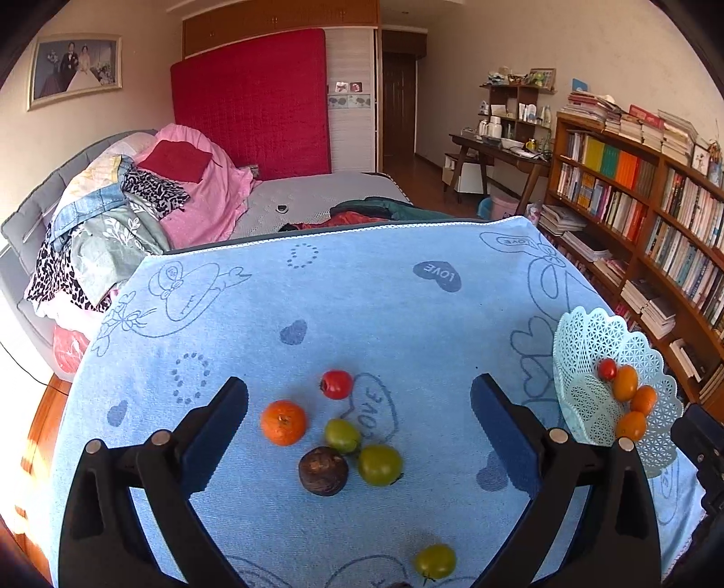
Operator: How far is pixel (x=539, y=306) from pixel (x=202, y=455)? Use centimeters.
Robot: ~40.1 cm
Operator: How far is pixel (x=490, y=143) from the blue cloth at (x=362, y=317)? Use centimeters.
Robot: ~214.3 cm
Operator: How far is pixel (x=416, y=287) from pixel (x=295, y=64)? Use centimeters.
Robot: ~301.5 cm
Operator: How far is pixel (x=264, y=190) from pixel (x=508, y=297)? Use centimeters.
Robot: ~196.3 cm
